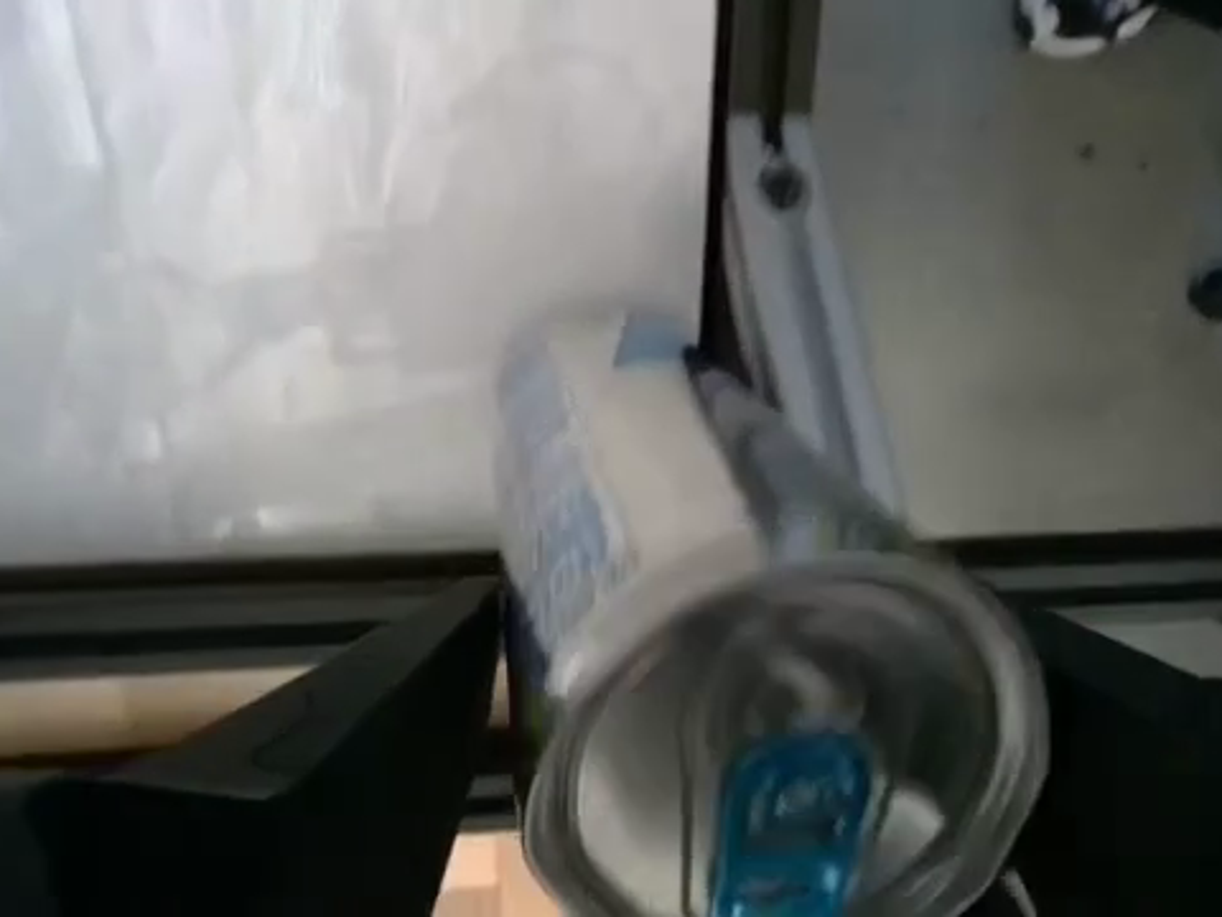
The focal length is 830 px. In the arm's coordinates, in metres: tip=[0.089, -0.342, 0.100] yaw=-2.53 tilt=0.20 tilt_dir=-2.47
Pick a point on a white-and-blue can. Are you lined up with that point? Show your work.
White-and-blue can: at (630, 533)
Where the gripper would land: (712, 610)
Error right in the image: about -0.013 m
Error up in the image: about 0.019 m
Image right, in the arm's axes = (cos(yaw), sin(yaw)) = (cos(-2.53), sin(-2.53)) = (-0.819, -0.574)
Image up, in the arm's axes = (-sin(yaw), cos(yaw)) = (0.574, -0.819)
Move = error right * image right + error up * image up = -0.013 * (-0.819, -0.574) + 0.019 * (0.574, -0.819) = (0.022, -0.008) m
Goal = tip + move = (0.089, -0.342) + (0.022, -0.008) = (0.111, -0.350) m
Distance to move = sqrt(0.022^2 + (-0.008)^2) = 0.023 m
Lined up (within 0.02 m)? 0.023 >= 0.02, so no
